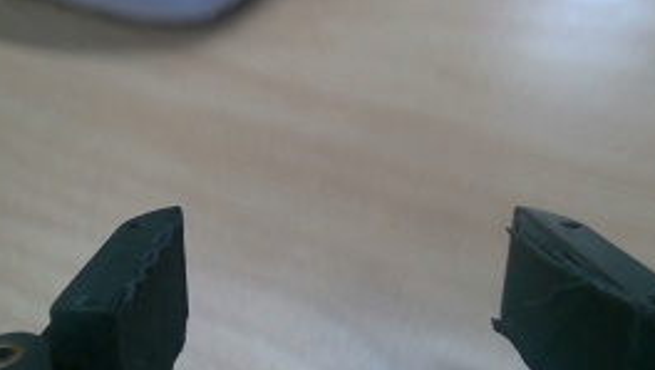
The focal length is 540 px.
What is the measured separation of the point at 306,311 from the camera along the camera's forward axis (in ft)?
0.456

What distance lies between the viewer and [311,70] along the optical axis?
0.197 metres

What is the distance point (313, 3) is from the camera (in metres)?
0.222

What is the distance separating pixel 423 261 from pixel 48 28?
0.184 meters

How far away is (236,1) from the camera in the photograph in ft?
0.706

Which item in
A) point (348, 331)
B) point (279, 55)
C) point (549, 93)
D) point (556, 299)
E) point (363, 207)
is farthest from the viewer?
point (279, 55)

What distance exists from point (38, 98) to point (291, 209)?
0.366 feet

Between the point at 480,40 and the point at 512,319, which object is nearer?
the point at 512,319

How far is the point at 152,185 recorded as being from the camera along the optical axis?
6.60 inches

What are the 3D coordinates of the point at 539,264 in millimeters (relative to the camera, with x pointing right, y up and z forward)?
(32, -12, 84)

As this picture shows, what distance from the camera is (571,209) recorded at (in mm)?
155

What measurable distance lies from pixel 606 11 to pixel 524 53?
4.0 cm

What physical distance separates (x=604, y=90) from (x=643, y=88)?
12mm

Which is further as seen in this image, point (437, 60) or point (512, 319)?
point (437, 60)

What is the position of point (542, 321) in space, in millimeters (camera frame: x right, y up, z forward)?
(33, -21, 84)

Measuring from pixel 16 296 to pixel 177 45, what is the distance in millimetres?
111

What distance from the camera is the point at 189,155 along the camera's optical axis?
0.175 meters

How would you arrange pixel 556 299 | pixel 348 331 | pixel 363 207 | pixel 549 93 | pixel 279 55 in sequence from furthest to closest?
1. pixel 279 55
2. pixel 549 93
3. pixel 363 207
4. pixel 348 331
5. pixel 556 299

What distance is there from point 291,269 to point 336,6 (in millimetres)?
120

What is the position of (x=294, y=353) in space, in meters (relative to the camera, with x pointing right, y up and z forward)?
(-0.008, -0.042, 0.132)

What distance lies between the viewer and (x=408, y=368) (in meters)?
0.129

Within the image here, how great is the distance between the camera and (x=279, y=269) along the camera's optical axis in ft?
0.483
